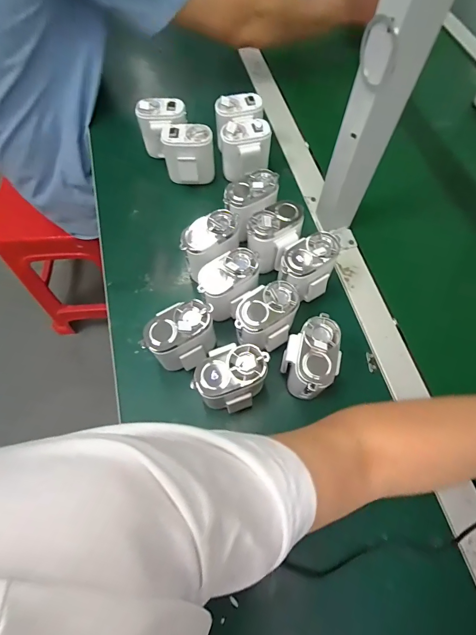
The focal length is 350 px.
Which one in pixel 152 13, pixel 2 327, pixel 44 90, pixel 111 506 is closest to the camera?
pixel 111 506

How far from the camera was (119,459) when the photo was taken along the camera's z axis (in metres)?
0.162

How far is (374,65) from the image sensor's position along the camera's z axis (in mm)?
283

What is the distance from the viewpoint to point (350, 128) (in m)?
0.344

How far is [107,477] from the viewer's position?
0.155 meters

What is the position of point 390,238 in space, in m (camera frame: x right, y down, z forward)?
(0.216, -0.113, 0.485)

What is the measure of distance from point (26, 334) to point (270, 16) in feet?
3.821

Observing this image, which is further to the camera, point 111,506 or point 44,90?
point 44,90

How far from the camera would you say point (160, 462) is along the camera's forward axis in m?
0.172

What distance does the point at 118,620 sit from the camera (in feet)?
0.434

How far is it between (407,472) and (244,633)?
7.93 inches

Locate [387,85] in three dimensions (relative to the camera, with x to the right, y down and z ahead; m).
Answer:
(0.129, -0.200, 0.283)

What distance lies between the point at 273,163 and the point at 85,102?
12.65 inches

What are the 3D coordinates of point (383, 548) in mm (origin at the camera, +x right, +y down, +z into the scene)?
(139, 216, 353)

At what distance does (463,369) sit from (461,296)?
0.093 metres

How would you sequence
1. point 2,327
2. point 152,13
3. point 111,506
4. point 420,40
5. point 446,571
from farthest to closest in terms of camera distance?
1. point 2,327
2. point 152,13
3. point 446,571
4. point 420,40
5. point 111,506

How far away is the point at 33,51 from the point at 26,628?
0.632 metres

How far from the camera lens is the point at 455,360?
45.1cm

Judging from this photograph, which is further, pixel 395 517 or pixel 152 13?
pixel 152 13

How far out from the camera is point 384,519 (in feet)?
1.171

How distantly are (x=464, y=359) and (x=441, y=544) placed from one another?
21.0cm

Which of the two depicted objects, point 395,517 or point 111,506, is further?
point 395,517

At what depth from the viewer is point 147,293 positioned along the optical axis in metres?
0.452
